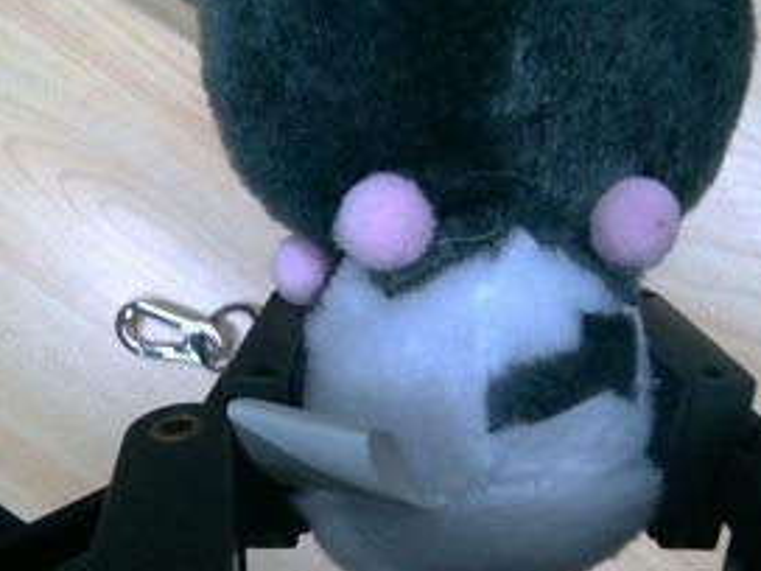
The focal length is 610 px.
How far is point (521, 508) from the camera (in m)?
0.066
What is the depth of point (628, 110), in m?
0.067
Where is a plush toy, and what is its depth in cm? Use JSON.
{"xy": [474, 113], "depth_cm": 6.6}
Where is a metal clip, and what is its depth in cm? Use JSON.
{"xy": [202, 348], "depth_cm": 25.5}
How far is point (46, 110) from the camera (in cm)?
26.0
